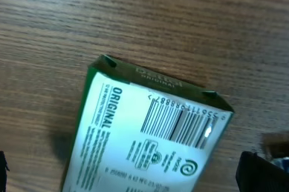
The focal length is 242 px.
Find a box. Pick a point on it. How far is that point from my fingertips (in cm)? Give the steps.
Where the fingertips would meet: at (120, 163), depth ≈ 9.5 cm
Box: at (145, 138), depth ≈ 9.2 cm
Forward = object depth - fingertip depth = 9.2 - 9.5 = -0.3 cm
Right of the fingertips ≈ 0.9 cm
Down from the fingertips ≈ -1.1 cm
Straight-line distance = √(forward² + right² + down²) = √((-0.3)² + 0.9² + (-1.1)²) = 1.5 cm
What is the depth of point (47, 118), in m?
0.124
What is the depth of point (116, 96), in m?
0.088
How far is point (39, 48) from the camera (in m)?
0.113
